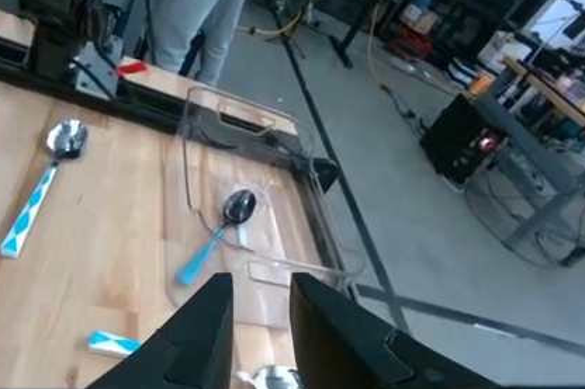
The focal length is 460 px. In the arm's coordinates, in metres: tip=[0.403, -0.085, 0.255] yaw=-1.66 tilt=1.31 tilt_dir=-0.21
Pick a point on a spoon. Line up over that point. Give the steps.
Spoon: pixel (66, 138)
Spot straight below the gripper: below the image
Gap right in the image ~ -0.109 m
Gap up in the image ~ 0.374 m
Image right, in the arm's axes = (cos(yaw), sin(yaw)) = (cos(-1.66), sin(-1.66)) = (-0.089, -0.996)
Image up, in the arm's axes = (-sin(yaw), cos(yaw)) = (0.996, -0.089)
Move = gap right * image right + gap up * image up = -0.109 * (-0.089, -0.996) + 0.374 * (0.996, -0.089) = (0.382, 0.075) m
Goal = tip + move = (0.403, -0.085) + (0.382, 0.075) = (0.785, -0.010) m
Distance to move = sqrt(0.382**2 + 0.075**2) = 0.389 m
Lined up before moving (within 0.02 m)? 0.389 >= 0.02, so no
